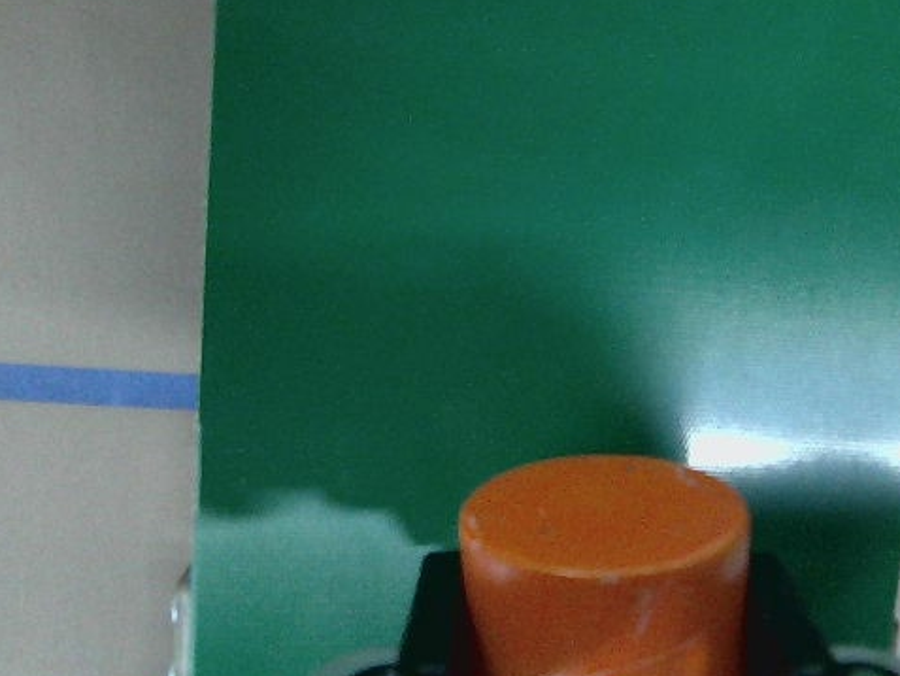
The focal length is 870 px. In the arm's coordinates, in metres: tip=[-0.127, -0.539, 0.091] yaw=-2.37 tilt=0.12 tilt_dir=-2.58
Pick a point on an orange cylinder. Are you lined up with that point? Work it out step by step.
Orange cylinder: pixel (604, 561)
Going straight down, the gripper lands at: (608, 594)
Gap right in the picture ≈ -0.007 m
Gap up in the picture ≈ 0.022 m
Picture right, in the arm's axes = (cos(yaw), sin(yaw)) = (cos(-2.37), sin(-2.37)) = (-0.717, -0.697)
Picture up, in the arm's axes = (-sin(yaw), cos(yaw)) = (0.697, -0.717)
Move = gap right × picture right + gap up × picture up = -0.007 × (-0.717, -0.697) + 0.022 × (0.697, -0.717) = (0.020, -0.011) m
Goal = tip + move = (-0.127, -0.539) + (0.020, -0.011) = (-0.107, -0.550) m
Distance to move = √(0.020² + (-0.011)²) = 0.023 m
Lined up (within 0.02 m)? 0.023 ≥ 0.02, so no
